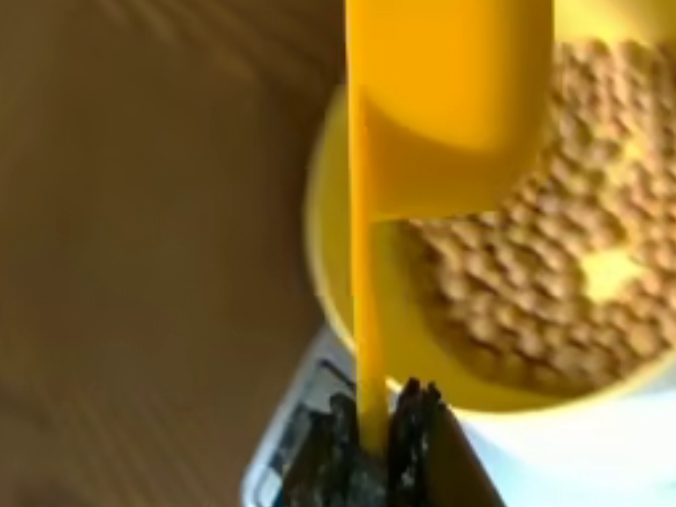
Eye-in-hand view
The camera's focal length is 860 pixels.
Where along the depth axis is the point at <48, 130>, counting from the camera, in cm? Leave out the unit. 49.6
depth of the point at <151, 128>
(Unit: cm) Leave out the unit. 43.1
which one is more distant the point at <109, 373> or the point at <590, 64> point at <109, 373>
